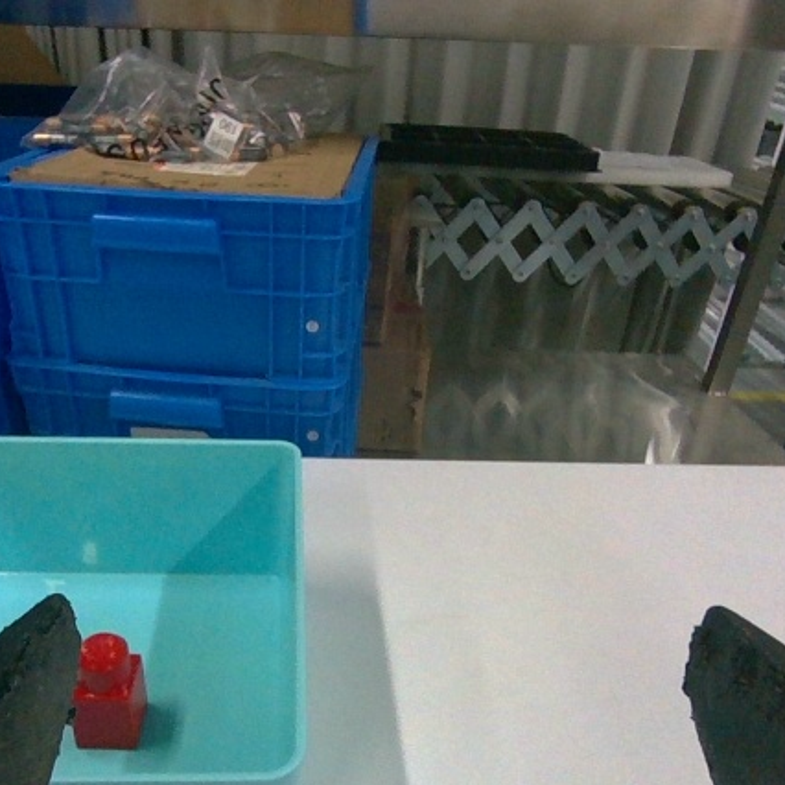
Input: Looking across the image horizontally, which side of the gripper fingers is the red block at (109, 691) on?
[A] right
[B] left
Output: B
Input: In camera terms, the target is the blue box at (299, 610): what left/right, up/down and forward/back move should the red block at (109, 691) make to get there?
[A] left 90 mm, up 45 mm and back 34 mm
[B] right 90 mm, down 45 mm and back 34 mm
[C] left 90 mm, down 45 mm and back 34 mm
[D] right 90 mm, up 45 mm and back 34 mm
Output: D
